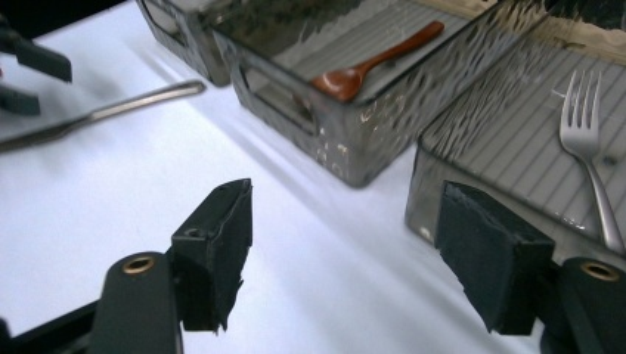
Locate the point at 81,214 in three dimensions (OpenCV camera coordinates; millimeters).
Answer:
(-177, 28, 245)

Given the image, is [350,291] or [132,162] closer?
[350,291]

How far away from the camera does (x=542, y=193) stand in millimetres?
204

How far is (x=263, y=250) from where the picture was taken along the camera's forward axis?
0.207 meters

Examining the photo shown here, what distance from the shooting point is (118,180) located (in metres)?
0.260

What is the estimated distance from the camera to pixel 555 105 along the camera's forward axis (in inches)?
9.73

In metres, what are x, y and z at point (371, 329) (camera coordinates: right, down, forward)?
(0.032, 0.081, 0.171)

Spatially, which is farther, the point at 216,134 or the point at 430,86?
the point at 216,134

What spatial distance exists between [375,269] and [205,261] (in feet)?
0.460

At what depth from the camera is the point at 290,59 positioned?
0.321 meters

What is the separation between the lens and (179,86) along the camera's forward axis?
31.7 centimetres

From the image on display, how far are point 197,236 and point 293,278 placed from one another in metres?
0.135

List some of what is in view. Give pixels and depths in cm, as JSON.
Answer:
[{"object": "reddish-brown wooden spoon", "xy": [372, 62], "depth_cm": 28.4}, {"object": "metal fork", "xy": [591, 139], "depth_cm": 22.2}]

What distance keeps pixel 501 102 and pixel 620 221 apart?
0.338ft

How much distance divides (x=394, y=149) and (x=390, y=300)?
99 millimetres

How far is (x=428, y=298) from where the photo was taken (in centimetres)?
17.6

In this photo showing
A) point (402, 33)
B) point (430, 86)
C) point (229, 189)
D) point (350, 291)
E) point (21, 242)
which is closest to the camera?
point (229, 189)

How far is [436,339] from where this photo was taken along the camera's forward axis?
0.164m
